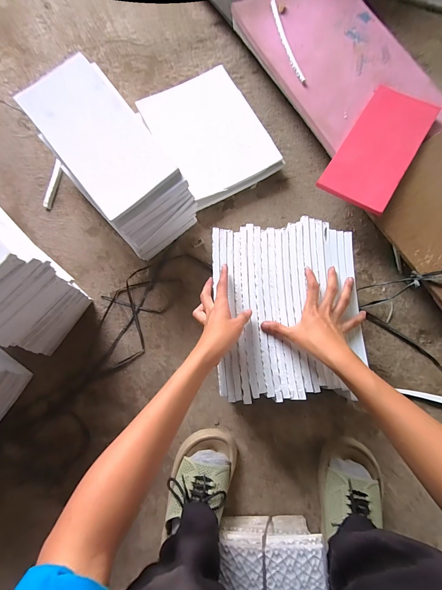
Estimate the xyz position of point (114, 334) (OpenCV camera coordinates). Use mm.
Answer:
(-216, 80, 568)

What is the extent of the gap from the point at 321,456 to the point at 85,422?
1.482 ft

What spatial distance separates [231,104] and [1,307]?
0.584m

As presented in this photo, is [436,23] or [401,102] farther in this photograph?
[436,23]

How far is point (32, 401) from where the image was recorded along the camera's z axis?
1.729 ft

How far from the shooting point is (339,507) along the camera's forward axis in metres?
0.442

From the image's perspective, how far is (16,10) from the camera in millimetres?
750

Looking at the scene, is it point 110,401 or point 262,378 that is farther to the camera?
point 110,401

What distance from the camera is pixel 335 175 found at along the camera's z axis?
56.1 centimetres

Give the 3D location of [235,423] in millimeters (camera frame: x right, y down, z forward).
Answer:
(27, 244, 528)

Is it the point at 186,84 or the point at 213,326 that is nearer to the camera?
the point at 213,326

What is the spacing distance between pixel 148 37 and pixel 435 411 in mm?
1040

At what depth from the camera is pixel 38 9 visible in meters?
0.745

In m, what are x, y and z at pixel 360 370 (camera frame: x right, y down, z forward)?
(0.161, 0.088, 0.327)

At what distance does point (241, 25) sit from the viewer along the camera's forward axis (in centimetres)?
65.8

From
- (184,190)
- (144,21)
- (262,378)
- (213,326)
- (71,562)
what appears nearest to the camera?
(71,562)

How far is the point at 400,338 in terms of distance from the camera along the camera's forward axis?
0.563m

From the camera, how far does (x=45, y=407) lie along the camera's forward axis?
530 millimetres

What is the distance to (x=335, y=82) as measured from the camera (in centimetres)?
63.1

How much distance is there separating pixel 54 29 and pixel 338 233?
2.827 ft

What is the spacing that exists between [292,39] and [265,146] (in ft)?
0.856

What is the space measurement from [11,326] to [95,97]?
1.269 feet

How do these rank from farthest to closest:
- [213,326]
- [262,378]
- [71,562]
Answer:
[262,378], [213,326], [71,562]
